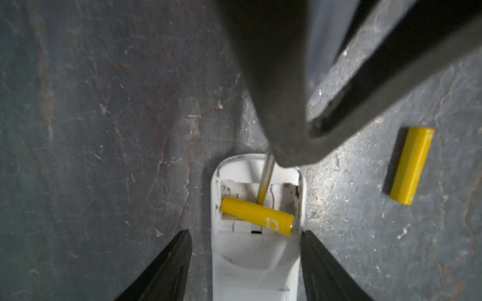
Q: Along its longest axis, how long is the yellow battery @ (419, 137)?
A) 4 centimetres
B) 3 centimetres
A: A
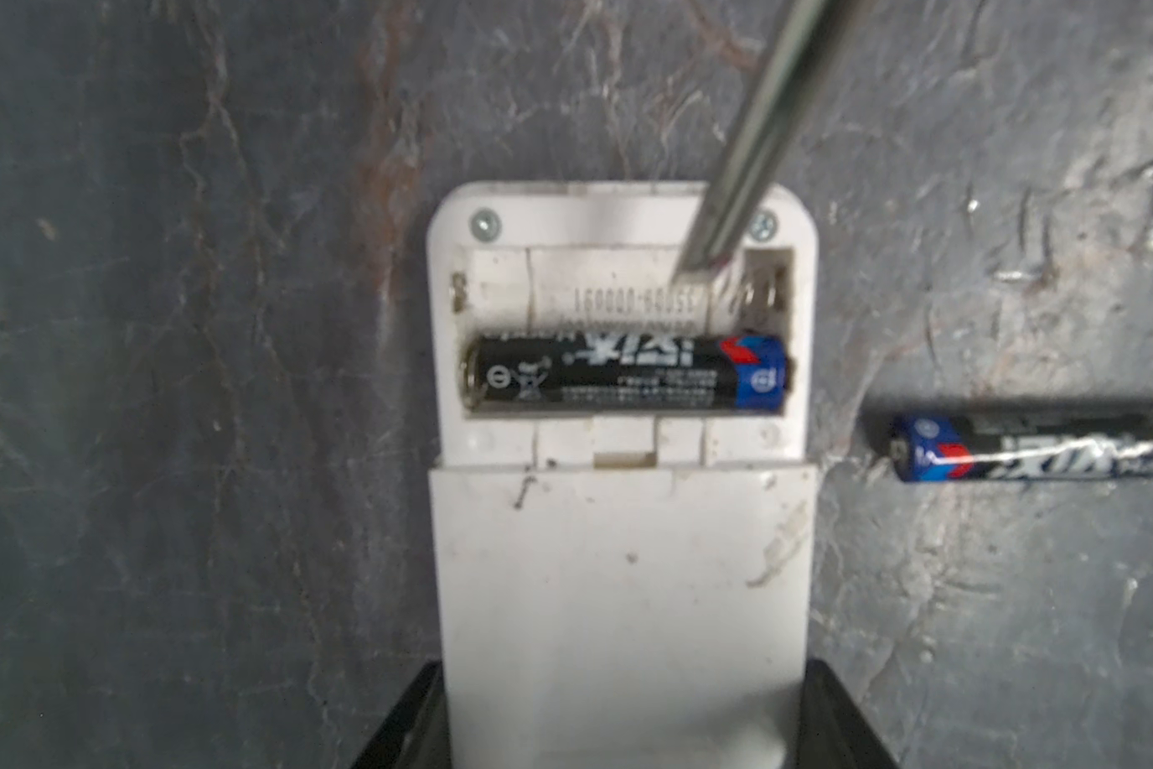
Q: Along its longest axis, how long is the dark battery @ (593, 371)? A rough figure will do.
A: 5 centimetres.
